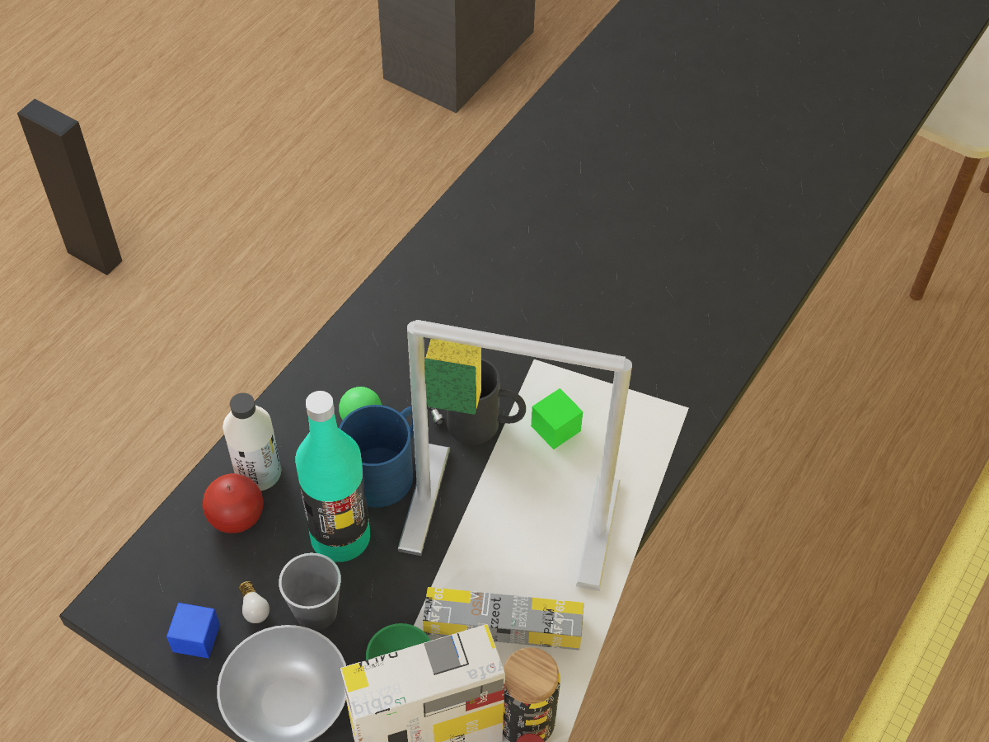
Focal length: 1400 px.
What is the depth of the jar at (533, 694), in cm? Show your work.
True span ≈ 5.9 cm
Endpoints: (505, 694), (558, 695)
Span in the image = √((558 - 505)² + (695 - 694)²) = 53 px
Depth = focal length · true span / span in the image = 1400 · 5.9 / 53 = 155.8 cm
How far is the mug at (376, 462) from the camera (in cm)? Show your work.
True span ≈ 13.2 cm
Endpoints: (376, 405), (376, 507)
Span in the image = 507 - 405 = 102 px
Depth = focal length · true span / span in the image = 1400 · 13.2 / 102 = 181.2 cm
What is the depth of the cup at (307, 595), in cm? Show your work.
True span ≈ 8.7 cm
Endpoints: (304, 626), (313, 553)
Span in the image = √((313 - 304)² + (626 - 553)²) = 74 px
Depth = focal length · true span / span in the image = 1400 · 8.7 / 74 = 164.6 cm
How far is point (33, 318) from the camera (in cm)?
294.7
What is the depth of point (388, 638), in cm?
168.3
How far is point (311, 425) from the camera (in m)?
1.555
